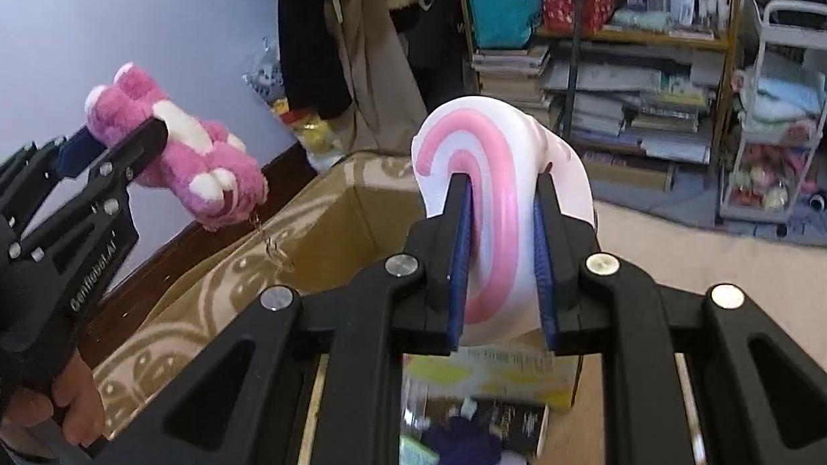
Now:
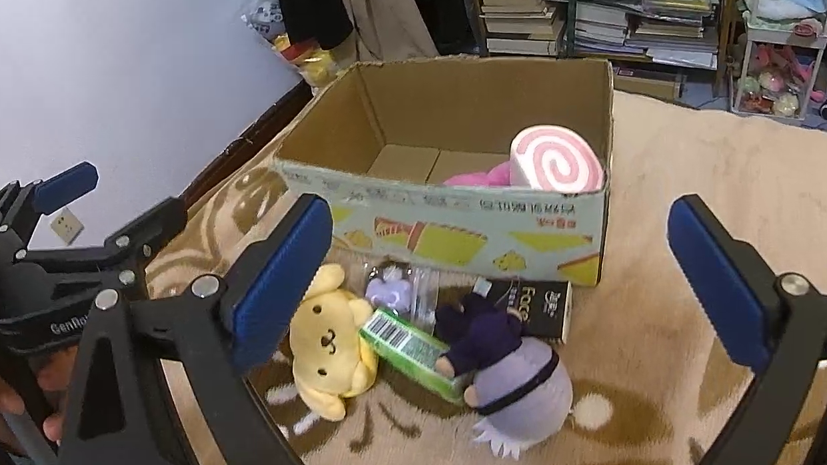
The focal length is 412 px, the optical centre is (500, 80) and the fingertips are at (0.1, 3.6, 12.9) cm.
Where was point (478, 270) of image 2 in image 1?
[464, 390]
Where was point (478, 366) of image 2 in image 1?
out of view
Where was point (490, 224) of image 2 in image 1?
[476, 364]
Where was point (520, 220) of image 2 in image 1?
[503, 365]
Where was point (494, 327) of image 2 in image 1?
[477, 448]
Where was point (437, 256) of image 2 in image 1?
[427, 374]
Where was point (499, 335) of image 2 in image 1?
[482, 454]
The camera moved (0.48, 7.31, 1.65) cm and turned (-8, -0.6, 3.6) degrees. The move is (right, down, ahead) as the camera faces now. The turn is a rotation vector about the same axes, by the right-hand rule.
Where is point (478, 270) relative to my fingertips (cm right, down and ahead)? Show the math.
Same point in image 1: (464, 390)
Lens distortion: too large to triangulate
Depth by eye ≈ 29.1 cm
Right of the camera ≈ -1.7 cm
Down from the camera ≈ 14.5 cm
Offset = (right, down, depth) - fingertips = (-1.7, 14.5, 29.1) - (0.1, 3.6, 12.9) = (-1.8, 10.9, 16.2) cm
Would the fingertips close on that exact spot? no
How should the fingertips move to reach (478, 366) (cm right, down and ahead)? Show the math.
Same point in image 1: out of view, so can't triangulate
Depth by eye ≈ 19.5 cm
Right of the camera ≈ -1.3 cm
Down from the camera ≈ 16.4 cm
Offset = (right, down, depth) - fingertips = (-1.3, 16.4, 19.5) - (0.1, 3.6, 12.9) = (-1.4, 12.8, 6.6) cm
Would the fingertips close on that exact spot? no
